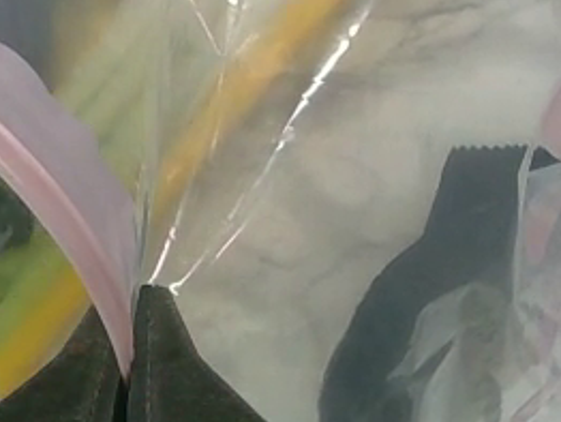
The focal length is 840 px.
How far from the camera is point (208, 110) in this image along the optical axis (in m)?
0.366

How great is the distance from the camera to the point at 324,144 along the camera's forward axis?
37.6 centimetres

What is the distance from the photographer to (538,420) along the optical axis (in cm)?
35.7

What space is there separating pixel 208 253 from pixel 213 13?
4.20 inches

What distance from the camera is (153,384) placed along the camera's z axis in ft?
0.321

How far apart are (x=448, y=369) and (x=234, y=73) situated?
153 millimetres

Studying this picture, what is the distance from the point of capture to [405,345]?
0.358m

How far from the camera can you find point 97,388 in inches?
3.79

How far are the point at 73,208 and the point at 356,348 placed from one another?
26.8cm

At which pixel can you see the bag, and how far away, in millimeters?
(339, 1), 370 millimeters

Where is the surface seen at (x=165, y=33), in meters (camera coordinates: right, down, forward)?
(-0.051, -0.079, 0.370)

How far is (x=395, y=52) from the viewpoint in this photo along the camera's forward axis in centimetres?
37.8

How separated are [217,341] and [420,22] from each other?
0.547 feet

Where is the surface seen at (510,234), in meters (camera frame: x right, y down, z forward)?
(0.093, 0.010, 0.360)

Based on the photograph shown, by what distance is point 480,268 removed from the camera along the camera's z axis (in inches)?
14.12
